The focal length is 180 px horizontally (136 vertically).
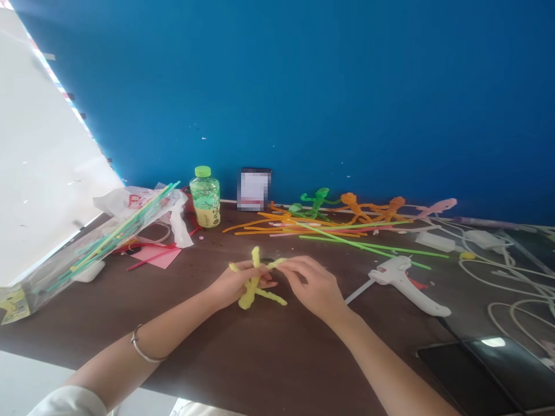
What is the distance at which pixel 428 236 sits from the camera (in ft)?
1.82

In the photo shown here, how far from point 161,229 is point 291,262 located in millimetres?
328

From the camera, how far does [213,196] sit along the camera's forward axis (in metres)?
0.36

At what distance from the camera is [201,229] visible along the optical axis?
1.430 ft

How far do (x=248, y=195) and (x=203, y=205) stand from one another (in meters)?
0.14

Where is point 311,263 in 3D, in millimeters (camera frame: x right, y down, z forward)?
(46, 108, 297)

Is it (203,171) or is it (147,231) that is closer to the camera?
(203,171)

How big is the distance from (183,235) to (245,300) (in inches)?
7.61

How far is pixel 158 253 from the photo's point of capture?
0.35m

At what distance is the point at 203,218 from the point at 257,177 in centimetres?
19.0

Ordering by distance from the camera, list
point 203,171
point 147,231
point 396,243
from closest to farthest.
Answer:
point 203,171 < point 147,231 < point 396,243

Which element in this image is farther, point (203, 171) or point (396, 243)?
point (396, 243)

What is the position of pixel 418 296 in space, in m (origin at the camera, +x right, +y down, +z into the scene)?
(0.227, 0.201, 0.406)

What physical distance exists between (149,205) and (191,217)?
0.12 meters

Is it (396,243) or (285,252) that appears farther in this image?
(396,243)

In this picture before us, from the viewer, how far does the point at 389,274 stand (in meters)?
0.43

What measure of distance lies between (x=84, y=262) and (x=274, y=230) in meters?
0.43

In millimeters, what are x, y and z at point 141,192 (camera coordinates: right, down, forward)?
(-366, -58, 425)

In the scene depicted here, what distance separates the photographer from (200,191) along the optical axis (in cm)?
34.1

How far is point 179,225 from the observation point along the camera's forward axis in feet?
1.12

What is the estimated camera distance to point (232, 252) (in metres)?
0.41

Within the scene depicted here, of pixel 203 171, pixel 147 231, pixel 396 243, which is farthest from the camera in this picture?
pixel 396 243

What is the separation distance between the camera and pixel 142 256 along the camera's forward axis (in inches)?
13.29
